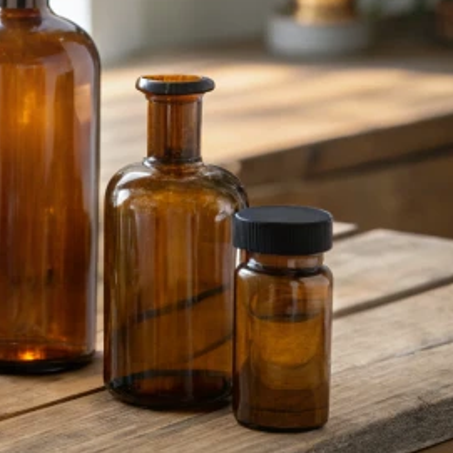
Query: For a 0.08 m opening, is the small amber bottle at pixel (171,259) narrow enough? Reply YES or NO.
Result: YES.
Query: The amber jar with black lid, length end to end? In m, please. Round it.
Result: 0.1 m.
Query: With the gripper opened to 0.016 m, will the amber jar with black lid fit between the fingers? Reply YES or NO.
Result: NO.
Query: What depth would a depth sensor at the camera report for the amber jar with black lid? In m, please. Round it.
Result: 1.2 m.
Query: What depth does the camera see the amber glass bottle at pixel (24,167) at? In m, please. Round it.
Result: 1.3 m.
